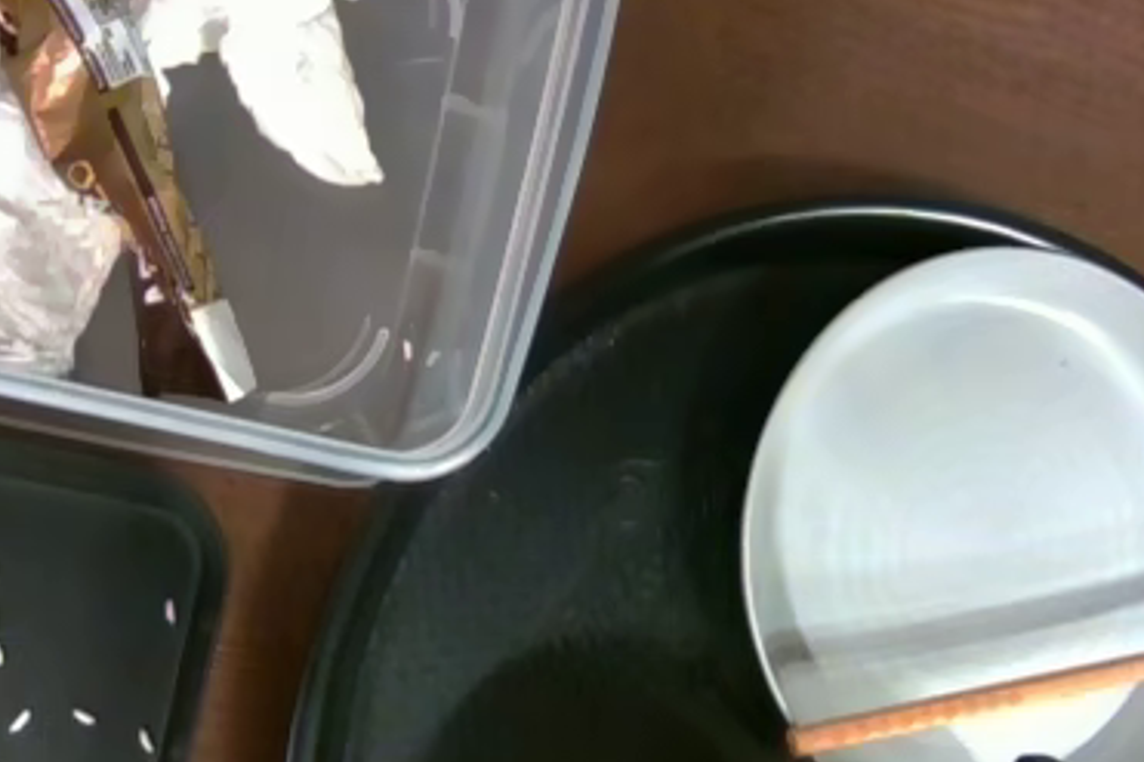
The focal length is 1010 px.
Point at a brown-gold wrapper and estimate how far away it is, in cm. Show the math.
Position in the image: (103, 91)
Edge pixels: (53, 162), (165, 109)
Size in pixels = sqrt((165 - 53)^2 + (162 - 109)^2) = 124 px
True size: about 3.0 cm
Distance from the camera = focal length * true size / size in pixels = 1010 * 3.0 / 124 = 24.4 cm
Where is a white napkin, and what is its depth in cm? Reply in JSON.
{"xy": [275, 32], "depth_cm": 26.1}
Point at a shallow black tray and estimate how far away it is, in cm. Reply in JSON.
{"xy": [121, 615], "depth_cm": 27.0}
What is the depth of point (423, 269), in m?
0.291
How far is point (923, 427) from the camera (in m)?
0.320
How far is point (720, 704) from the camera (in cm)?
30.4
